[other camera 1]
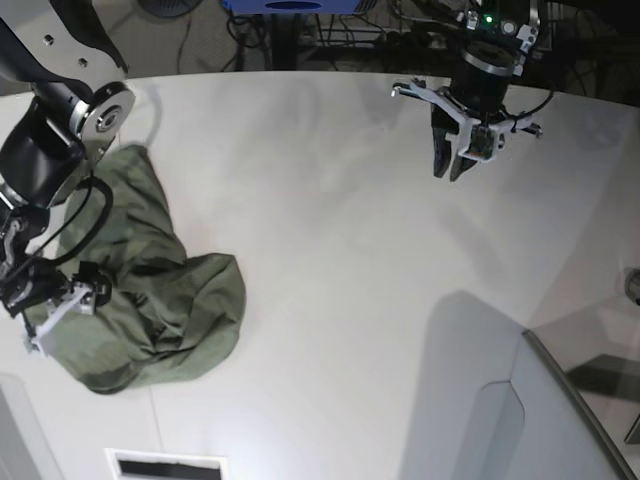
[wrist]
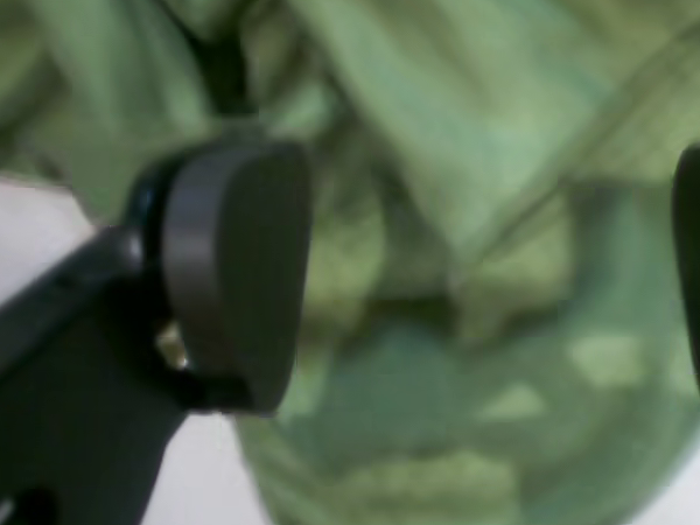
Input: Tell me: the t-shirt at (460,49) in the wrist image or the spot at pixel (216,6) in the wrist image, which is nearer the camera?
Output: The t-shirt at (460,49) in the wrist image.
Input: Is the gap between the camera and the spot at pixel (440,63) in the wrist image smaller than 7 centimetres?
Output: No.
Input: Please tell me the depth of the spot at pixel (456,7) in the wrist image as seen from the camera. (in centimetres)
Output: 13.8 centimetres.
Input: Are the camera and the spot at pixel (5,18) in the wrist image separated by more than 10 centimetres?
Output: Yes.
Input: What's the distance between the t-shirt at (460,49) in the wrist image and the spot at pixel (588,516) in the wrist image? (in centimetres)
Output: 16.0 centimetres.
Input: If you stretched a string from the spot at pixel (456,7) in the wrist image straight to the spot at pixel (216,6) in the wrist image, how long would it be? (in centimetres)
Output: 6.6 centimetres.
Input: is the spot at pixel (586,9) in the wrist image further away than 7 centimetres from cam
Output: Yes.
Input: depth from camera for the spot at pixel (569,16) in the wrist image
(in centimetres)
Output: 14.3 centimetres.
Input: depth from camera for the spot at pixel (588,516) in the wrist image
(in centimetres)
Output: 20.8 centimetres.
